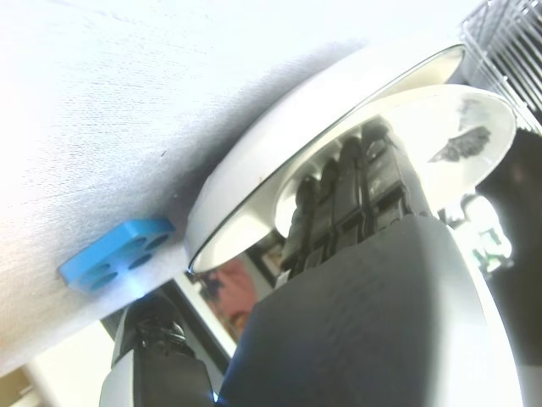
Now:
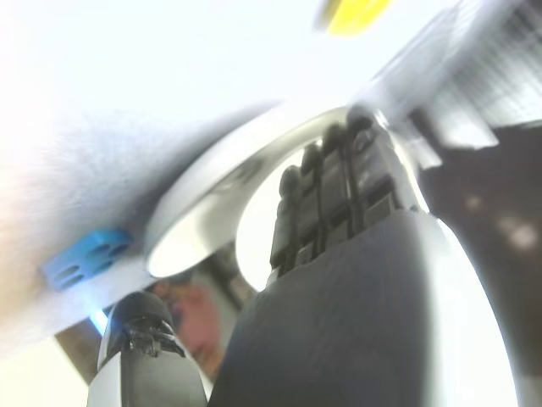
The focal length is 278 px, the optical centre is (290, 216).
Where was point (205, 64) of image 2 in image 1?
out of view
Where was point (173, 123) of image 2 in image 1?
[232, 59]
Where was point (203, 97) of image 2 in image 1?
[281, 13]
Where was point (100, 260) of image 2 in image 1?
[136, 255]
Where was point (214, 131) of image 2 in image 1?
[284, 79]
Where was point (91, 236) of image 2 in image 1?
[123, 227]
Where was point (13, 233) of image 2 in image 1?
[8, 232]
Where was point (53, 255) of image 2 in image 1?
[75, 253]
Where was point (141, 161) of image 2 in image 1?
[186, 123]
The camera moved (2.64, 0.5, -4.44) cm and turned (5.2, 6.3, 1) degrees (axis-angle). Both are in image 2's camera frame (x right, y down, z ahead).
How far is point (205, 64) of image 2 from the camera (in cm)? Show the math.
In image 1: out of view, so can't triangulate
Depth by eye ≈ 10.9 cm
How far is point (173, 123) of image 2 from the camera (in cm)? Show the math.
In image 1: (232, 59)
Lens distortion: small
With the camera's turn undone = (232, 59) rotated by (-5.2, -6.3, -1) degrees = (200, 88)
Shift in y = 88 - 123 = -35 px
Pixels from centre = 88 - 216 = -128 px
Depth = (focal length * move down - pixels from centre * move ahead) / shift = (278 * 0.5 - (-128) * (-4.44)) / (-35) = (139 - 568.32) / (-35) = -429.32 / (-35) = 12.3 cm
